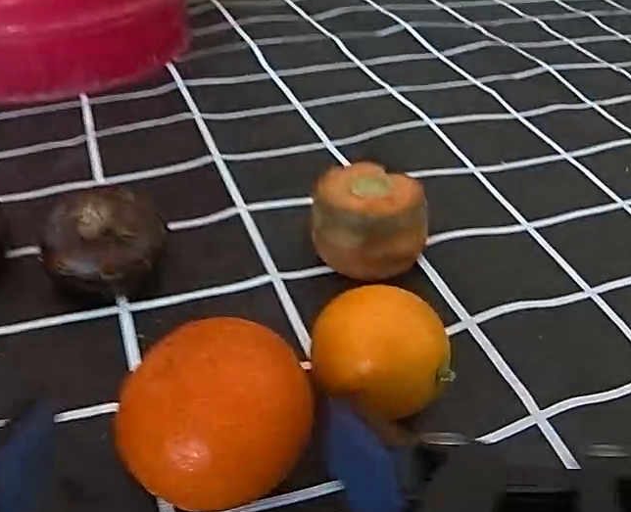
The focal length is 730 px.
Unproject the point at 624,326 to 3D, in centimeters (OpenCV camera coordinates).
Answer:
(9.3, 2.1, 20.5)

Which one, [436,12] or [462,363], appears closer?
[462,363]

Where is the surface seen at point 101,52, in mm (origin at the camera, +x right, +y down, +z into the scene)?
(-101, -98, 329)

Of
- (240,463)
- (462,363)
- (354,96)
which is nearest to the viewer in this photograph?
(240,463)

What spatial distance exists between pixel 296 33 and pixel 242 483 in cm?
31.1

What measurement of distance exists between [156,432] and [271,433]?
23 mm

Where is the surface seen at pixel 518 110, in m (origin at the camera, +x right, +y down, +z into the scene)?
(0.095, -0.066, 0.325)

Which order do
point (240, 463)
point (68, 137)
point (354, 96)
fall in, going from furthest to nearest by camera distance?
point (354, 96), point (68, 137), point (240, 463)

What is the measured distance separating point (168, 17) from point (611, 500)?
0.333 meters

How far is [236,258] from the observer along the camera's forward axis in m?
0.230

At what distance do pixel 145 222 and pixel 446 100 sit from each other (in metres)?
0.172

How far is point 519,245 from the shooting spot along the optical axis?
0.239m

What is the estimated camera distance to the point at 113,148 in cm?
28.7

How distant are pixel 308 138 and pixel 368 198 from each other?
0.287 ft

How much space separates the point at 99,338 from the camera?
7.80 inches

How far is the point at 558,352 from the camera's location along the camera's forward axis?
197mm

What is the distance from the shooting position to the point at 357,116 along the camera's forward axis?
1.027 feet

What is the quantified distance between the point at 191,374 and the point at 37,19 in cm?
23.7

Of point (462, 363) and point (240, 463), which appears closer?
point (240, 463)

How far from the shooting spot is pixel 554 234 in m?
0.243

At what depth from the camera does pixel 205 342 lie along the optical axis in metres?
0.148

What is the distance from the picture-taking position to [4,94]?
1.070 feet
